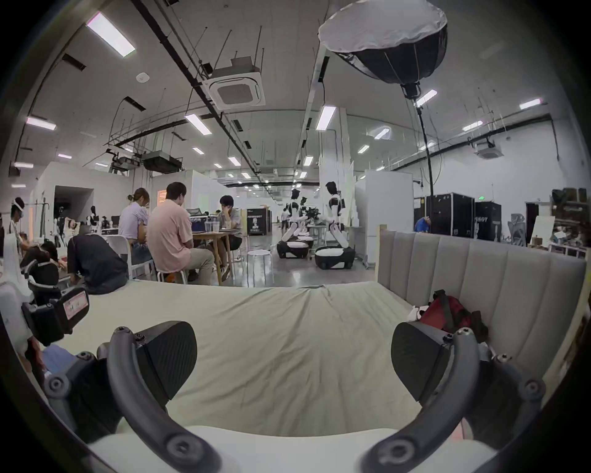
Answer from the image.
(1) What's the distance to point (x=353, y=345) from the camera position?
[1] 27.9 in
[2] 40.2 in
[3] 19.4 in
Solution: 3
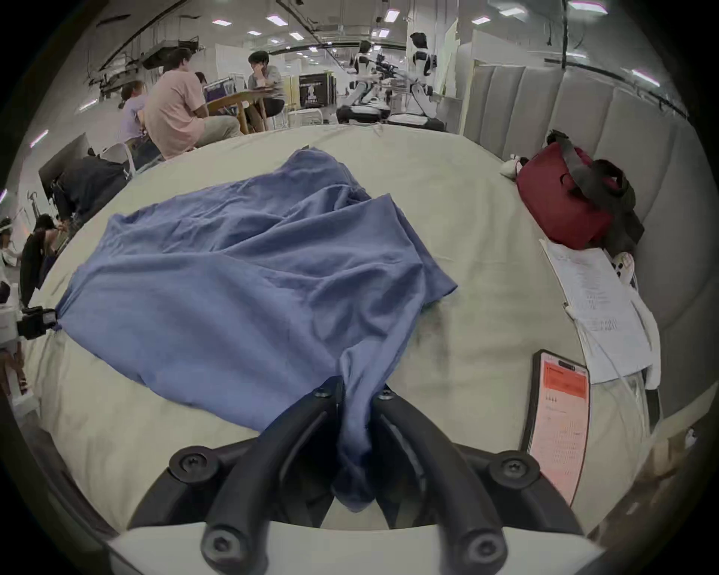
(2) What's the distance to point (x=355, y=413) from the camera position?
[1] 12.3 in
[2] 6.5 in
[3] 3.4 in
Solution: 3
